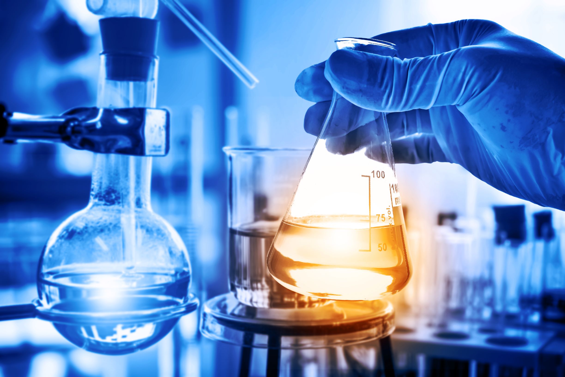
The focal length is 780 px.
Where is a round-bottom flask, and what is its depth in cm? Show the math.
Position in the image: (117, 227)
Endpoints: (110, 353), (133, 17)
Span in pixels = √((133 − 110)² + (353 − 17)²) = 337 px
Actual span ≈ 17.0 cm
Depth = focal length × actual span ÷ span in pixels = 780 × 17.0 ÷ 337 = 39.3 cm
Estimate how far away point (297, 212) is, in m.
0.358
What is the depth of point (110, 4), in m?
0.393
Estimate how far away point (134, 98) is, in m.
0.395
